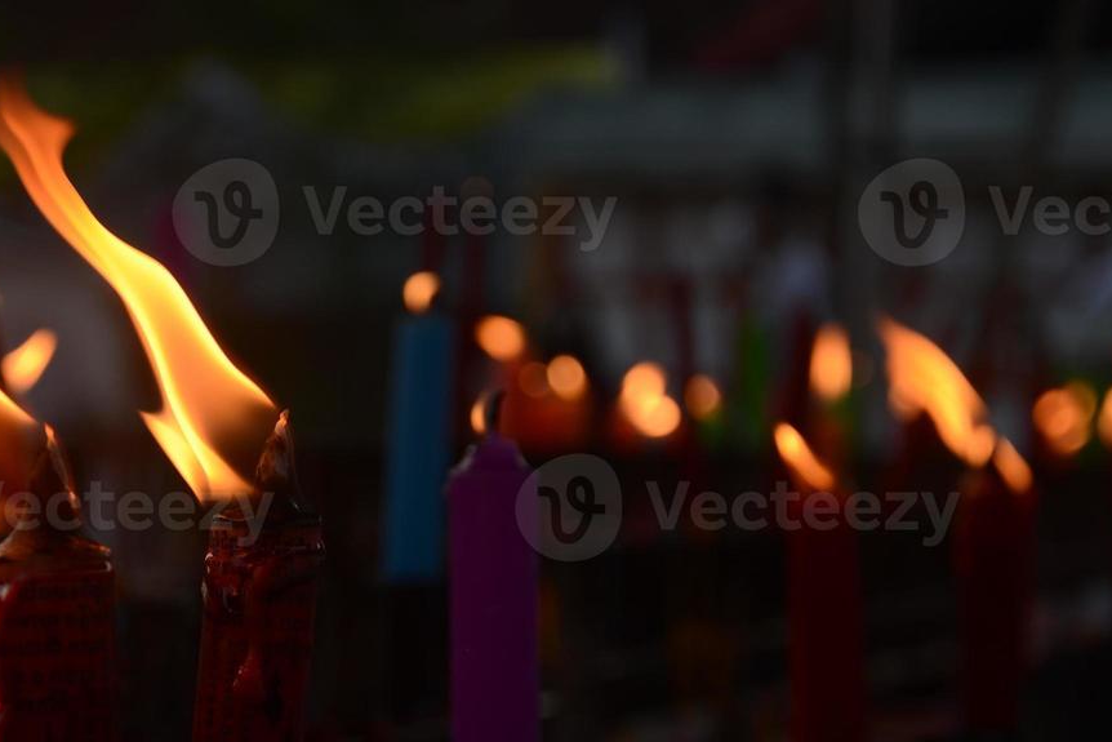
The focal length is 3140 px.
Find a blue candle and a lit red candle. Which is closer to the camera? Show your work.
Blue candle: at (419, 440), depth ≈ 126.7 cm
Lit red candle: at (236, 592), depth ≈ 63.4 cm
Comparison: 63.4 < 126.7
Closer to the camera: lit red candle
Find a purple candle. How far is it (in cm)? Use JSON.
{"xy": [493, 687], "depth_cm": 75.0}
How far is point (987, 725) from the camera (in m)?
1.166
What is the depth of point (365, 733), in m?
1.228
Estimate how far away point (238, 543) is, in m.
0.633
